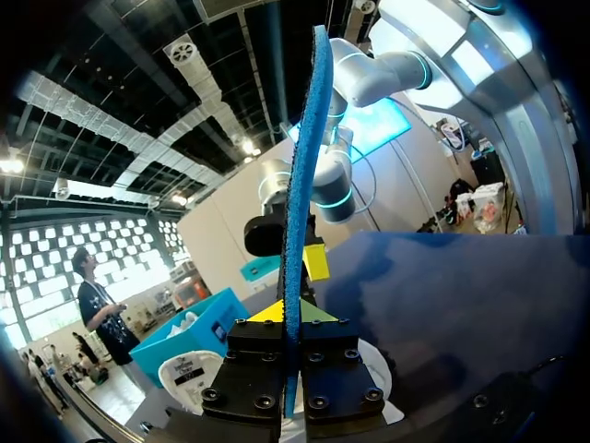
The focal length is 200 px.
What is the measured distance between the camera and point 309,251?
0.216 m

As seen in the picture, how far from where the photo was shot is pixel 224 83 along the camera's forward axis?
4163mm

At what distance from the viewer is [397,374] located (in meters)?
0.160

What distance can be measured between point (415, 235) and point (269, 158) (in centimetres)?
199.1

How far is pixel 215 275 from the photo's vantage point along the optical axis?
2.492 m

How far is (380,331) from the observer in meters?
0.260

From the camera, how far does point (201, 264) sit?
2.510 meters

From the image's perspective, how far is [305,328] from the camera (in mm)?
78

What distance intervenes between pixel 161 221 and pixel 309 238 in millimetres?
9046

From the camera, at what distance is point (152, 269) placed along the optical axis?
6.100 metres

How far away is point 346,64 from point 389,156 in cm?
229.6

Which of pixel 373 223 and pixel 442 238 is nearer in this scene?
pixel 442 238

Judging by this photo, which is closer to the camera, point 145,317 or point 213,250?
point 213,250

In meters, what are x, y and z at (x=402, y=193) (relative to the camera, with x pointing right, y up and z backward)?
(1.414, 0.424, -2.231)

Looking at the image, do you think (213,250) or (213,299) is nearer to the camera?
(213,299)

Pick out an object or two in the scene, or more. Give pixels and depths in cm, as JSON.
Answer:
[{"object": "insole", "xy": [302, 175], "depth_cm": 6.9}]

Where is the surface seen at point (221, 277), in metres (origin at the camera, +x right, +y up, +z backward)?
(-0.981, -0.701, -2.478)

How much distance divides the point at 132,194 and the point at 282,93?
6.573m
